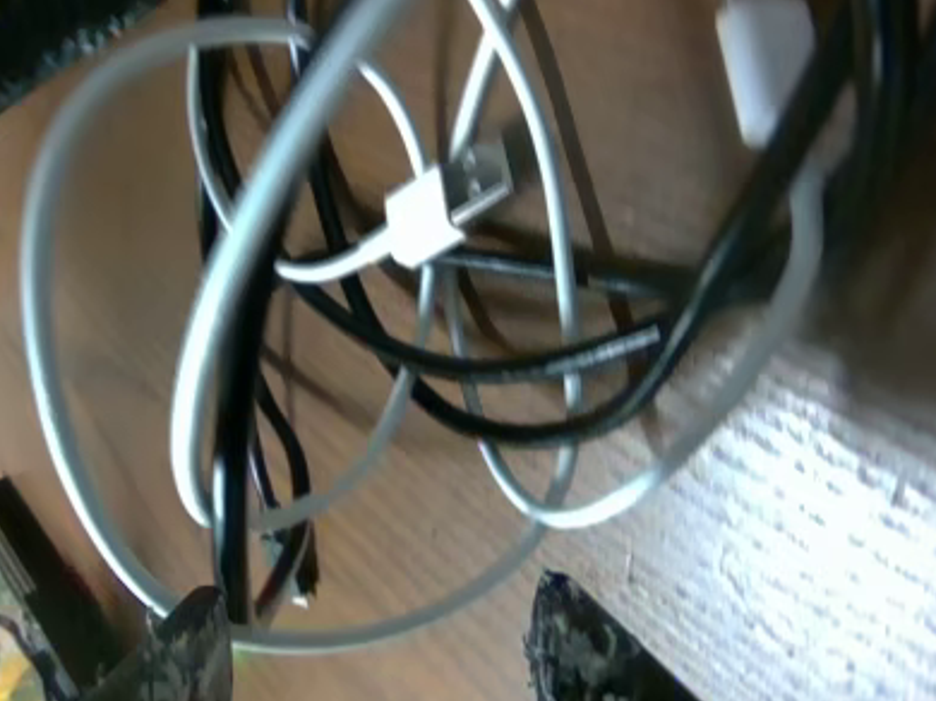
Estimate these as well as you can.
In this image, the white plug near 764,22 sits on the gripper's right.
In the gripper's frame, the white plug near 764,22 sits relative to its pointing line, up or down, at 7.2 cm up.
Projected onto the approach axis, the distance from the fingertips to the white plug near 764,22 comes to 3.4 cm.
